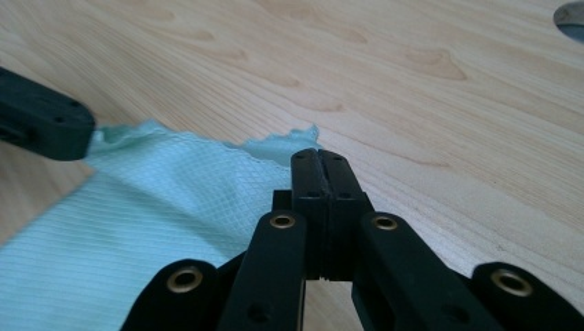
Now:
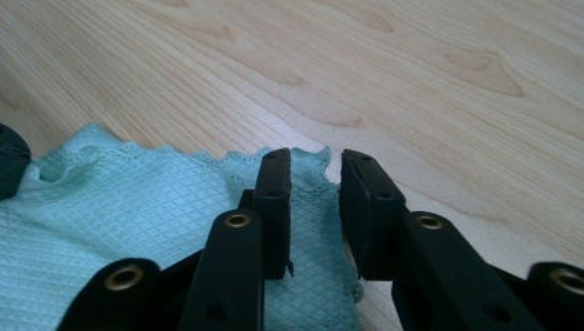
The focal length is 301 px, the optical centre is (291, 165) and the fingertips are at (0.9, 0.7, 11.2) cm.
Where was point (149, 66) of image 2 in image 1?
[189, 82]
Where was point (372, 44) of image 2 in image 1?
[350, 53]
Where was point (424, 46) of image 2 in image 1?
[390, 50]
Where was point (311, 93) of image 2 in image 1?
[305, 90]
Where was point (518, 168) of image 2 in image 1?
[459, 130]
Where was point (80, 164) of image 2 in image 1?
[135, 136]
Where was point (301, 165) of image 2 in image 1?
[299, 140]
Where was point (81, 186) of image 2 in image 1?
[139, 154]
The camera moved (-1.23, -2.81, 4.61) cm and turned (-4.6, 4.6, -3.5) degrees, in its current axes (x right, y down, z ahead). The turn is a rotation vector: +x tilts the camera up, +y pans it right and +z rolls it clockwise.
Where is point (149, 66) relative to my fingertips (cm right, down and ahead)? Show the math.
In image 1: (189, 82)
Lens distortion: small
With the camera's turn undone = (189, 82) rotated by (4.6, -4.6, 3.5) degrees = (164, 45)
Shift in y = 45 - 66 = -21 px
Pixels from centre = 45 - 165 = -120 px
Depth = (focal length * move down - pixels from centre * move ahead) / shift = (301 * (-2.81) - (-120) * 4.61) / (-21) = (-845.81 - (-553.2)) / (-21) = -292.61 / (-21) = 13.9 cm
Right of the camera = (x - centre x) * depth / focal length = (149 - 291) * 13.9 / 301 = -6.6 cm
Down from the camera = (y - centre y) * depth / focal length = (66 - 165) * 13.9 / 301 = -4.6 cm
From the fingertips = (right, down, depth) - fingertips = (-6.6, -4.6, 13.9) - (0.9, 0.7, 11.2) = (-7.5, -5.3, 2.7) cm
Between the fingers? no
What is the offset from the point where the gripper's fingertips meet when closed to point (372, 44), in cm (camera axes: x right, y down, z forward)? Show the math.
In image 1: (350, 53)
Lens distortion: small
With the camera's turn undone = (350, 53) rotated by (4.6, -4.6, 3.5) degrees = (334, 30)
Shift in x = 334 - 372 = -38 px
Pixels from centre = 334 - 291 = 43 px
Depth = (focal length * move right - pixels from centre * move ahead) / shift = (301 * (-1.23) - 43 * 4.61) / (-38) = (-370.23 - 198.23) / (-38) = -568.46 / (-38) = 15.0 cm
Right of the camera = (x - centre x) * depth / focal length = (372 - 291) * 15.0 / 301 = 4.0 cm
Down from the camera = (y - centre y) * depth / focal length = (44 - 165) * 15.0 / 301 = -6.0 cm
From the fingertips = (right, down, depth) - fingertips = (4.0, -6.0, 15.0) - (0.9, 0.7, 11.2) = (3.1, -6.7, 3.8) cm
Between the fingers? no
